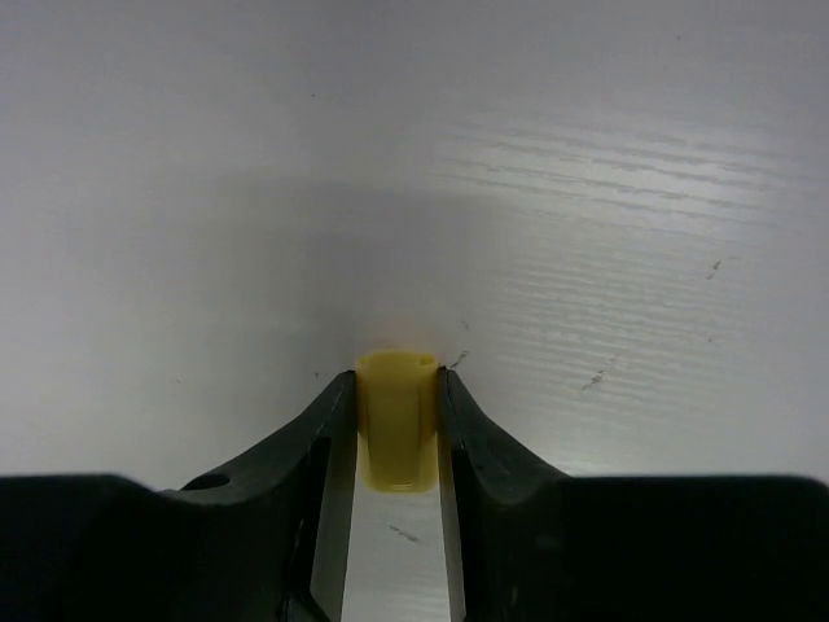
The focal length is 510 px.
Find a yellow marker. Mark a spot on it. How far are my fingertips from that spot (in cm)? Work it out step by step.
Where the fingertips would meet: pixel (399, 381), depth ≈ 14.9 cm
Yellow marker: pixel (395, 379), depth ≈ 13.6 cm
Ahead = object depth - fingertip depth = 13.6 - 14.9 = -1.3 cm
Right of the fingertips ≈ 0.0 cm
Down from the fingertips ≈ -0.2 cm
Total distance = sqrt(ahead^2 + right^2 + down^2) = sqrt((-1.3)^2 + 0.0^2 + (-0.2)^2) = 1.3 cm
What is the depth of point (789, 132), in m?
0.131
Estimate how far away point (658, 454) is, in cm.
15.0
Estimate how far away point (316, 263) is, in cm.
14.7
